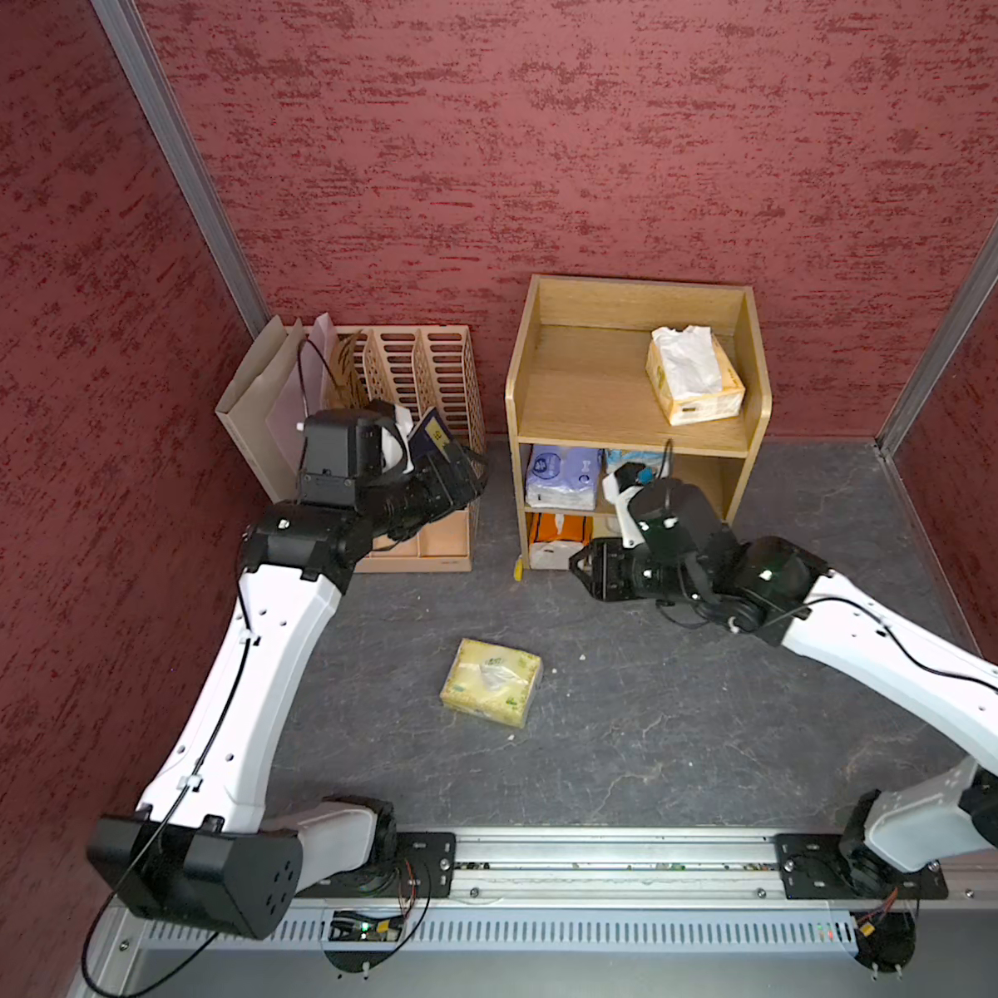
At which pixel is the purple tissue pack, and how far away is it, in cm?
(557, 476), 86.9 cm
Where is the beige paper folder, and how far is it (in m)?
(269, 370), 0.899 m
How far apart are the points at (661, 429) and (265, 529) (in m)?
0.491
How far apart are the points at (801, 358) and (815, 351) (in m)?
0.032
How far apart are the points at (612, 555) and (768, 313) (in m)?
0.634
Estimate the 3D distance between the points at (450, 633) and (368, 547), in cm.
45.1
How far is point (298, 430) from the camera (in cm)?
52.1
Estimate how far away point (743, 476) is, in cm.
80.9
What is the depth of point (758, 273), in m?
0.981
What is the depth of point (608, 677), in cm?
91.8
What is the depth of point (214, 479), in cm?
94.0
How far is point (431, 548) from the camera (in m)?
1.047
